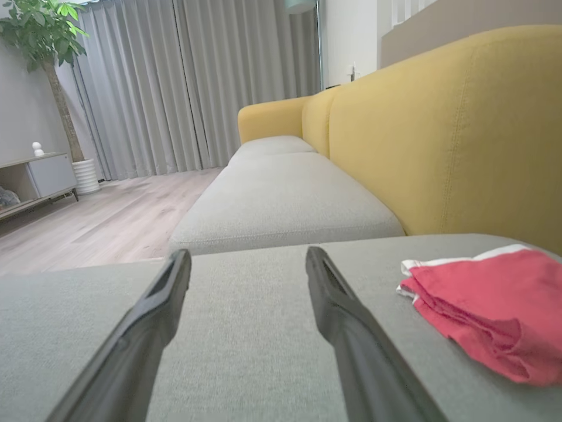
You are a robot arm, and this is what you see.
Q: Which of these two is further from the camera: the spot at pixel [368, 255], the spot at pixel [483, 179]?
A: The spot at pixel [483, 179]
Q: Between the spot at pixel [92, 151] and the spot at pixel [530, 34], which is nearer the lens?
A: The spot at pixel [530, 34]
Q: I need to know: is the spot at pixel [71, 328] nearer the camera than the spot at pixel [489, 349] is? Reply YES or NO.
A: NO
